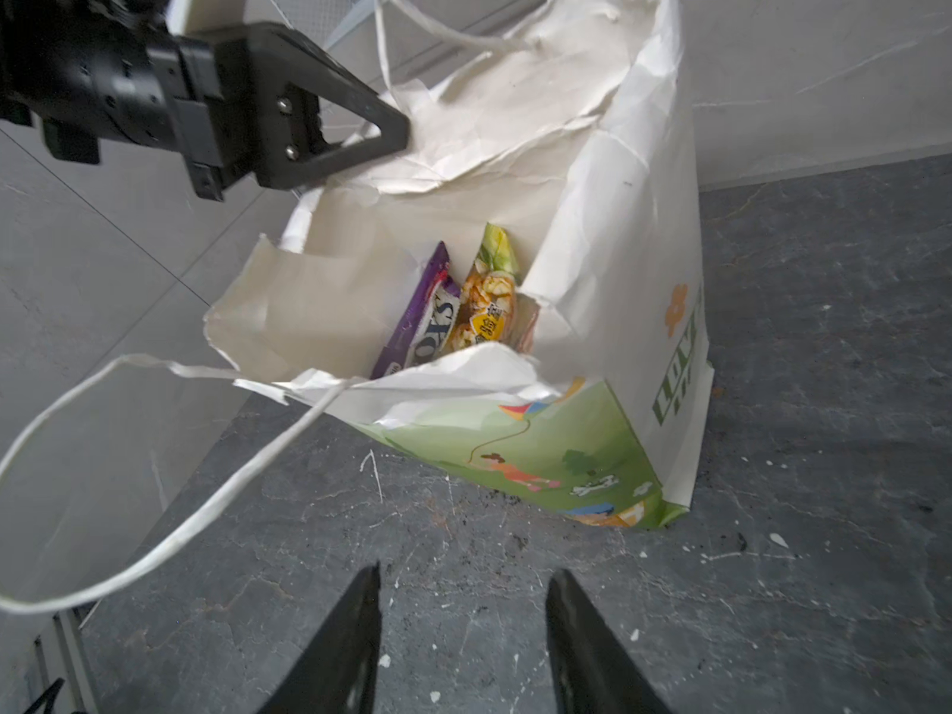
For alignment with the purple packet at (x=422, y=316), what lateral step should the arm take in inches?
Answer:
1.0 to the left
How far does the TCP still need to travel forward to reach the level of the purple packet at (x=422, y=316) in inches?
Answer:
8.0
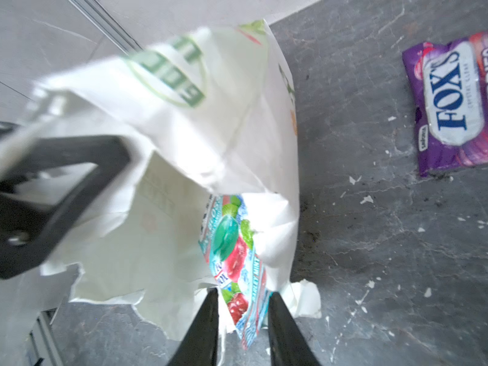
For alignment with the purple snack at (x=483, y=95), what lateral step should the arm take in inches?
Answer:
7.8 to the right
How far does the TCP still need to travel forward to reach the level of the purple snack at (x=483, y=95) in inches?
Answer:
4.6
